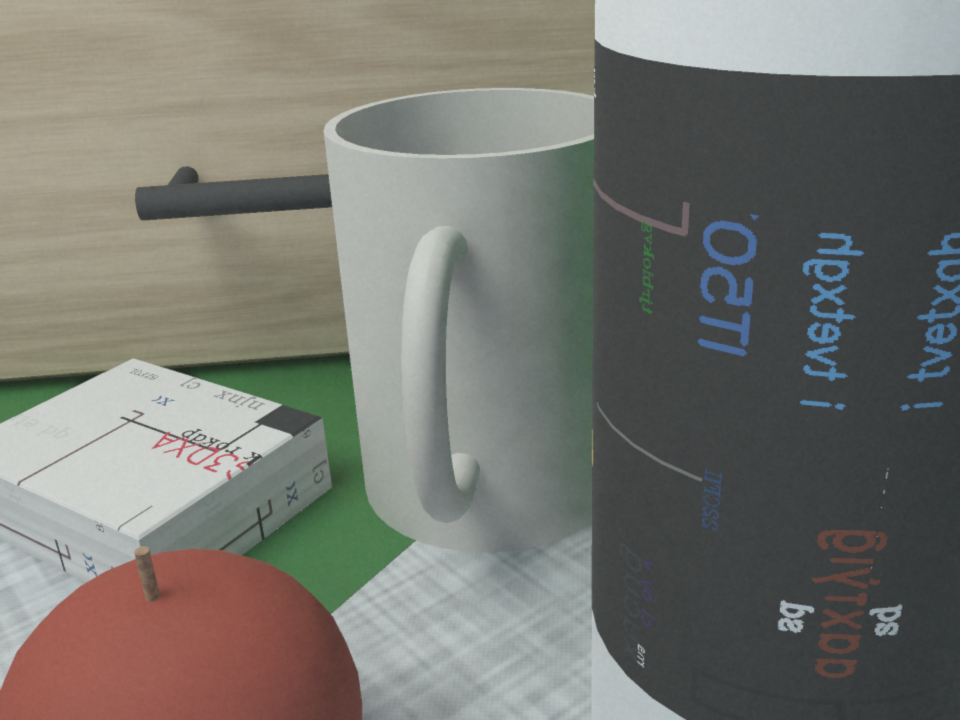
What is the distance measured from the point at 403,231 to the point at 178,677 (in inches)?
4.74

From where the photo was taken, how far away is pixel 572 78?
347mm

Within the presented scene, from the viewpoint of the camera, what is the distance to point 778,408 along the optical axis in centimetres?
13.7

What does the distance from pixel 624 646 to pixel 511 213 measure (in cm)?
10.6

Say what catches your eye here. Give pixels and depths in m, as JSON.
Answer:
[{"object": "box", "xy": [153, 469], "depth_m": 0.276}]

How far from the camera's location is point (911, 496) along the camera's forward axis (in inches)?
5.48

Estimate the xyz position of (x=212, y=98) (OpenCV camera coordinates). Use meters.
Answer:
(-0.092, -0.090, 0.339)

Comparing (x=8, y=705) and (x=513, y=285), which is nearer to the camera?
(x=8, y=705)

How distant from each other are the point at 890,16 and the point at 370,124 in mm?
195

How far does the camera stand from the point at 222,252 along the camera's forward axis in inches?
14.32

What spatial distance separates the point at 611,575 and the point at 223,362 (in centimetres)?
25.7

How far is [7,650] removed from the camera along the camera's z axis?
252 millimetres

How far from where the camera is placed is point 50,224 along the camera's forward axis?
1.161ft

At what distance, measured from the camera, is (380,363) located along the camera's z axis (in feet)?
0.871

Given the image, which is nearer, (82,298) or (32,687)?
(32,687)

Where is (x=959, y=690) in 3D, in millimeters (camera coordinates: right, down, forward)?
(79, 55, 162)

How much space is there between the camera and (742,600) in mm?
153

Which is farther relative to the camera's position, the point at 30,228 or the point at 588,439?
the point at 30,228
